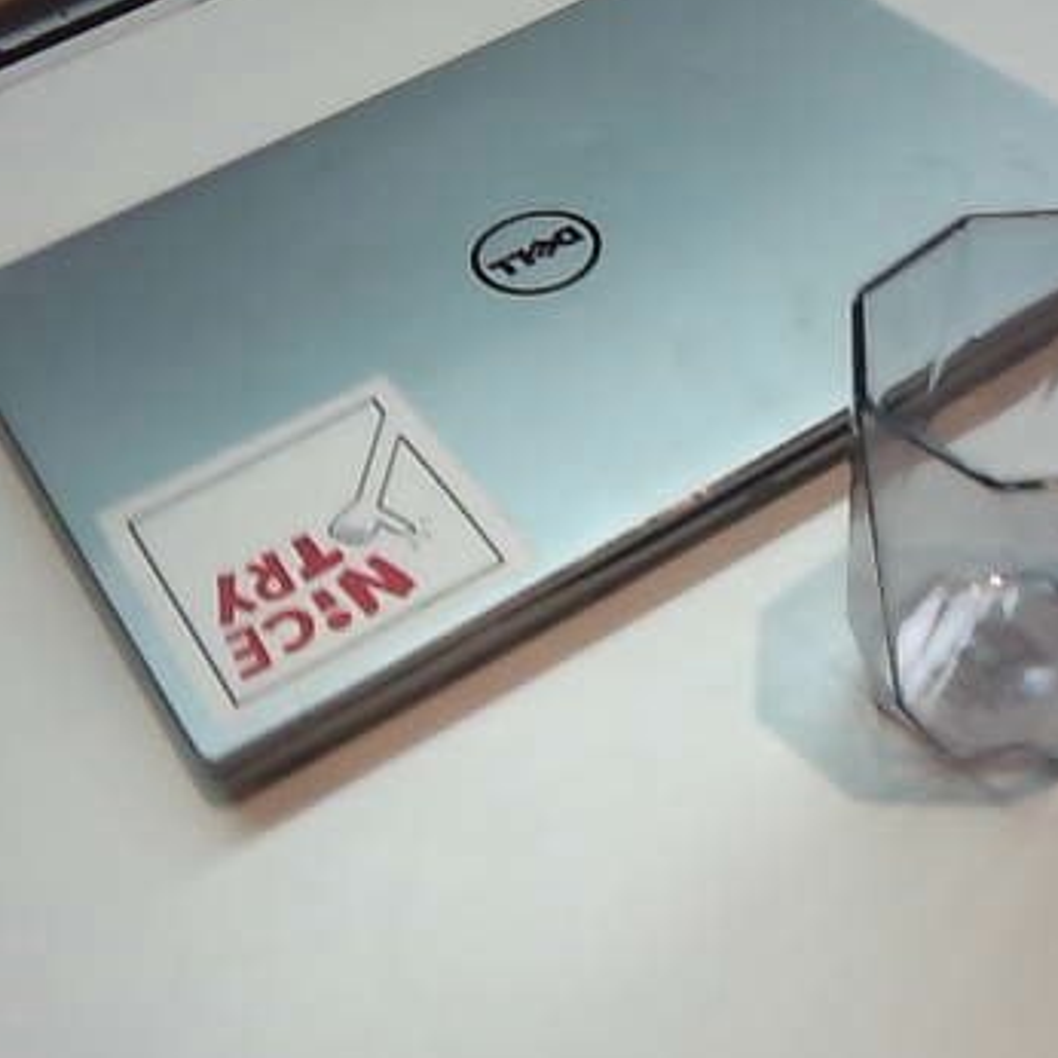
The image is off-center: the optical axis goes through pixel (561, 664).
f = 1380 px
so where's the white-and-red sticker relative to the camera? x, y, z please, in centimetres, axes x right, y down, z forward. (-6.0, -3.7, 36.7)
so where's the laptop relative to the camera? x, y, z please, in centimetres, axes x right, y down, z forward. (-4.9, -7.9, 39.6)
